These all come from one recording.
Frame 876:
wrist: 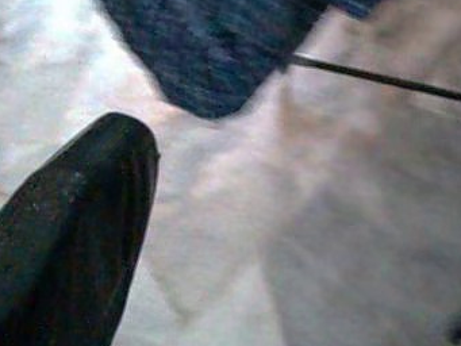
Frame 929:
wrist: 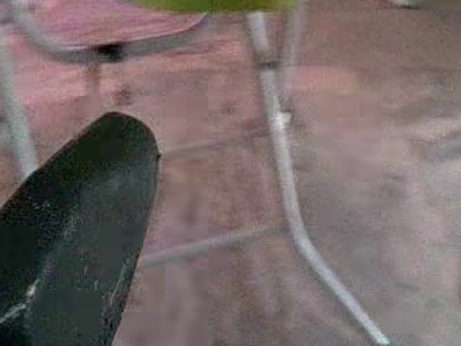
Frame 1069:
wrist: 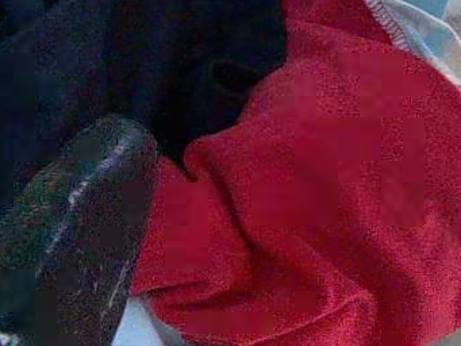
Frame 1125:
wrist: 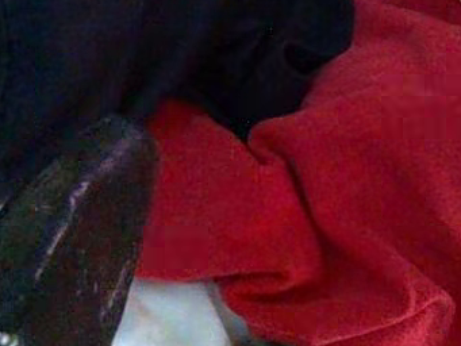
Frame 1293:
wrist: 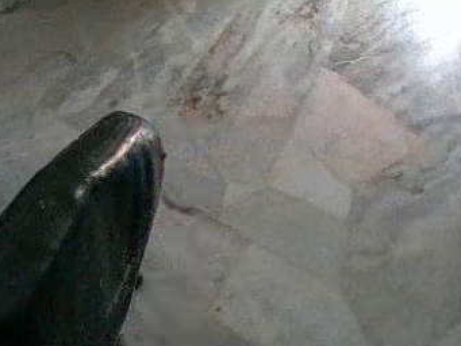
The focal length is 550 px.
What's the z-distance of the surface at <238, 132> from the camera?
approximately 1.226m

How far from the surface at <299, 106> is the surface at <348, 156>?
approximately 0.200m

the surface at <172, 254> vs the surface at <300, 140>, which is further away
the surface at <300, 140>

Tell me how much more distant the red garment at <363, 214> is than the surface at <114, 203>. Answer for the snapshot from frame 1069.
approximately 0.079m

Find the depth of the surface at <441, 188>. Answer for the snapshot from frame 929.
approximately 0.993m

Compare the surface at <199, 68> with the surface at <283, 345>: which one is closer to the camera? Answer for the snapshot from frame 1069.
the surface at <283, 345>

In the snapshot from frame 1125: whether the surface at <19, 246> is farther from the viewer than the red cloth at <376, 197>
nope

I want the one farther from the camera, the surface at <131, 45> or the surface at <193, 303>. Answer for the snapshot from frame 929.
the surface at <193, 303>

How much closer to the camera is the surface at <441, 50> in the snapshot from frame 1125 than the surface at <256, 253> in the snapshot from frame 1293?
0.821m

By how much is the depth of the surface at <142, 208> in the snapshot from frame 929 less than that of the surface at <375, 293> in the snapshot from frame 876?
0.692m

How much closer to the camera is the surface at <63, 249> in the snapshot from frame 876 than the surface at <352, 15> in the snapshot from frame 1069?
0.141m

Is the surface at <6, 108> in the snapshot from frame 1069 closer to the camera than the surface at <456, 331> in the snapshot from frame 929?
yep

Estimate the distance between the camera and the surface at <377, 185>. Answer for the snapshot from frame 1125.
approximately 0.155m

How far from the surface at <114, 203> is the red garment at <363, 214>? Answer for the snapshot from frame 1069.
approximately 0.098m

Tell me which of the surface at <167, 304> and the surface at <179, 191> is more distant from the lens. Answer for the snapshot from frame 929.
the surface at <179, 191>

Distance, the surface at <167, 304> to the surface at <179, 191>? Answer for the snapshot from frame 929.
approximately 0.230m

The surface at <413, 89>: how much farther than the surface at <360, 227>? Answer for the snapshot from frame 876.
approximately 0.147m

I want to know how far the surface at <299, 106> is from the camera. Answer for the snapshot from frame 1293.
approximately 1.269m

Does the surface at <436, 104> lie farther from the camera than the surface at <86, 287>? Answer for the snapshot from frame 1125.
yep

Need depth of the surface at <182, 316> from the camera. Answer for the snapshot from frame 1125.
approximately 0.155m

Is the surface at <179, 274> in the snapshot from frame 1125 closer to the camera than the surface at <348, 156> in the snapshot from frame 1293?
yep

